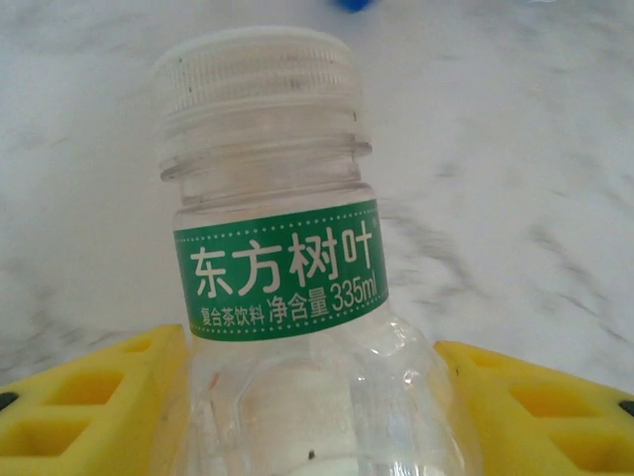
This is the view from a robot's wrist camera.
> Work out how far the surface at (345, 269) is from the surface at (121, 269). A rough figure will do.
Estimated: 11 centimetres.
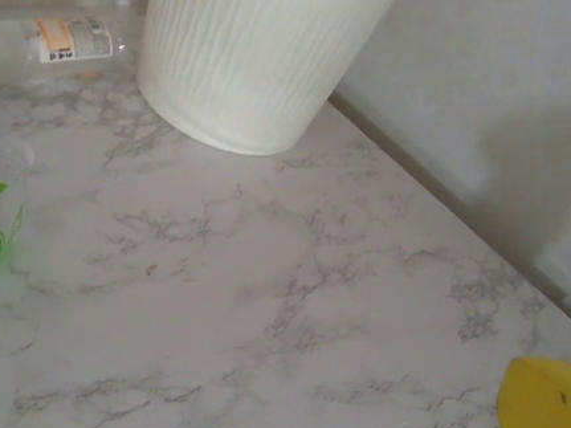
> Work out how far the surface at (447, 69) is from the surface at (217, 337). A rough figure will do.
Estimated: 50 centimetres.
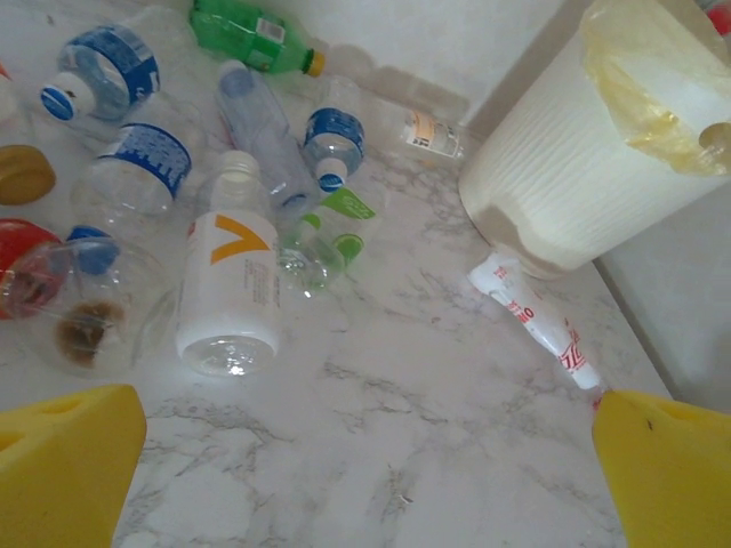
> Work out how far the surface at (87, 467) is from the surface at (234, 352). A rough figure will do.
Estimated: 20 centimetres.
